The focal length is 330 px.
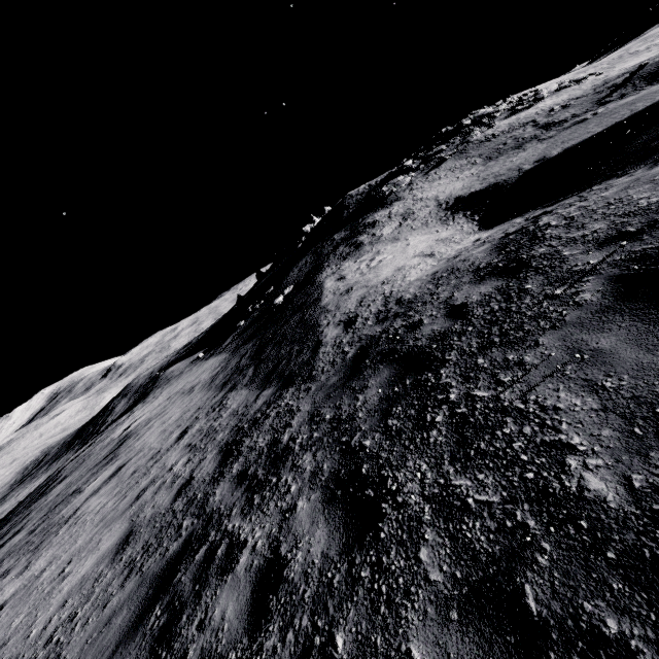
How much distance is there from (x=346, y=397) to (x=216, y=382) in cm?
1023

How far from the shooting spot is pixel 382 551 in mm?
2381

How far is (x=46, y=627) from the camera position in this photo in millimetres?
4750

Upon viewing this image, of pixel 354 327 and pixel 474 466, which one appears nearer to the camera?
pixel 474 466

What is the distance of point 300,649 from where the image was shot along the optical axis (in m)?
2.18

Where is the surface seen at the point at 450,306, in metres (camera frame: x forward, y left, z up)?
(5.37, -1.97, 0.38)

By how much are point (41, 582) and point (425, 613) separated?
8048mm

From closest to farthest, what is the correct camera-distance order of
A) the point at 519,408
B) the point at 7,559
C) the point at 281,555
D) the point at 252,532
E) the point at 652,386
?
the point at 652,386, the point at 519,408, the point at 281,555, the point at 252,532, the point at 7,559

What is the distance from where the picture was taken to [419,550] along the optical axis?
7.22 feet

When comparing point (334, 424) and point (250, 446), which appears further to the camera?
point (250, 446)

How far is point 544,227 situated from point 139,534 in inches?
343

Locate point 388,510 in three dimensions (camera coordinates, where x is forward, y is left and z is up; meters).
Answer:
(2.66, -0.48, -1.46)

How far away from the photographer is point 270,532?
3.43 metres

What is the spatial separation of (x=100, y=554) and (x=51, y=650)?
67.6 inches

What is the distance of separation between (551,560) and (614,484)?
1.78ft

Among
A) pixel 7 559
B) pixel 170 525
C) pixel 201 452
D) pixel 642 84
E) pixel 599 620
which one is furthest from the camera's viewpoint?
pixel 642 84

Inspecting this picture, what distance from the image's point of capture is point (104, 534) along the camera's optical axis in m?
6.48

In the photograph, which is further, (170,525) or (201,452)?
(201,452)

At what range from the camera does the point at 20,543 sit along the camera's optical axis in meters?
9.29

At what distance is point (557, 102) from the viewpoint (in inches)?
870

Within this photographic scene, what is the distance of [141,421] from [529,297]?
17684 mm

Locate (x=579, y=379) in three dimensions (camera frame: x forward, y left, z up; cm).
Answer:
(250, -190, -38)

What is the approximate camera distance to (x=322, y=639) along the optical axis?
2127 mm
